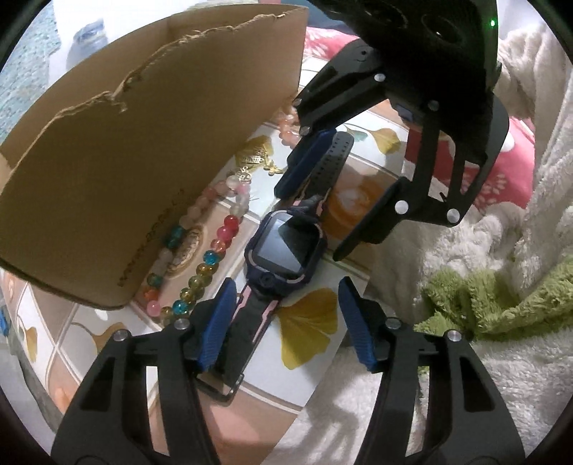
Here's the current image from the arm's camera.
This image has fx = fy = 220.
### Depth to the cardboard box @ <143, 142>, please. Answer in a sentence.
I'd say 76 millimetres.

### Camera distance of the patterned cloth @ <307, 322>? Answer in a sentence.
It's roughly 123 millimetres from the lens.

### Which one is more distant from the lens: the surface at <229, 187> or the surface at <431, 101>? Answer in a sentence.
The surface at <229, 187>, it's more distant.

### How far from the patterned cloth @ <307, 322> is the cardboard box @ <143, 142>? Tell me briefly.
Close to 129 millimetres.

### camera to the surface at <164, 69> longer than camera to the surface at <359, 151>? Return a boolean.
false

### How far off is the surface at <208, 77> from whoever took this picture? Tell me briefly.
Estimated at 89 millimetres.

